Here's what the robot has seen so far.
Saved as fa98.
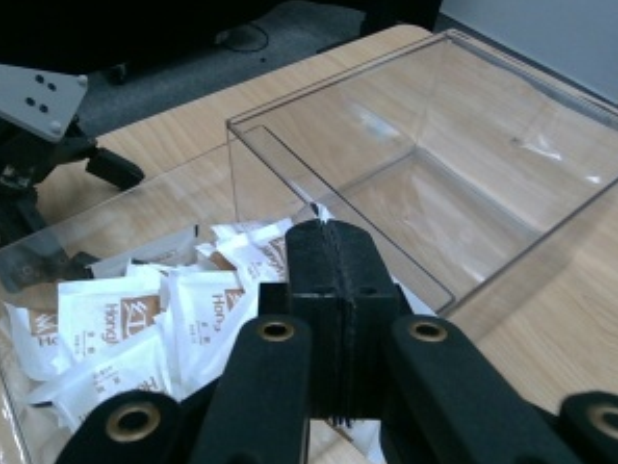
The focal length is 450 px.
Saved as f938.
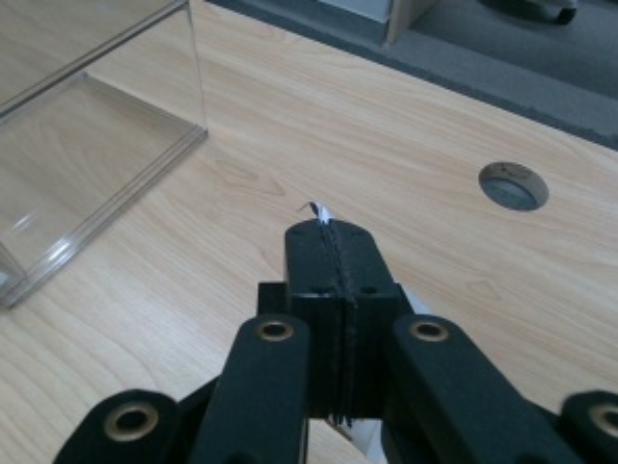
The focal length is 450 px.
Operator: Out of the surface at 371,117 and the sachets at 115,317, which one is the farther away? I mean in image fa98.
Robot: The surface at 371,117
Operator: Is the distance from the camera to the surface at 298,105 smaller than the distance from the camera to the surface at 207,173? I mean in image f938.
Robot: No
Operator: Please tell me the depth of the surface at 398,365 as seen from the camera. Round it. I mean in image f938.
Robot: 0.07 metres
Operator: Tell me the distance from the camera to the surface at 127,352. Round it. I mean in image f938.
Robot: 0.25 metres
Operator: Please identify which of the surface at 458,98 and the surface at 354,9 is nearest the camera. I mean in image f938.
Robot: The surface at 458,98
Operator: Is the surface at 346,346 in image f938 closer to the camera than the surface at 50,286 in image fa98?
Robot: Yes
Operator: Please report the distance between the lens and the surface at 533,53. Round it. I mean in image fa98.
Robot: 1.53 metres
